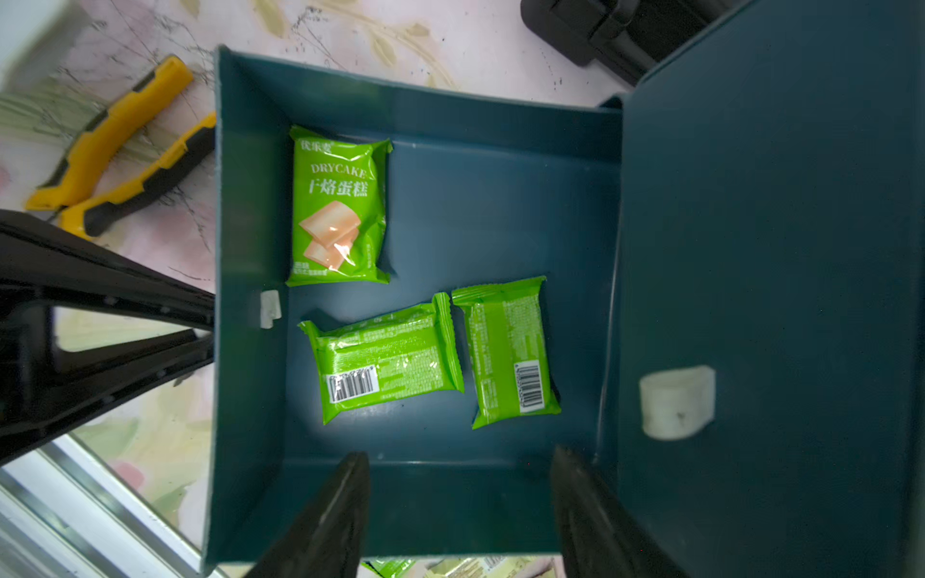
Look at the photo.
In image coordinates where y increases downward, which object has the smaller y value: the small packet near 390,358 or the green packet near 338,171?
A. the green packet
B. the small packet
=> A. the green packet
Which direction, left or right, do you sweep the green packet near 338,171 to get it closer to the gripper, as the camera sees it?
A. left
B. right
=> B. right
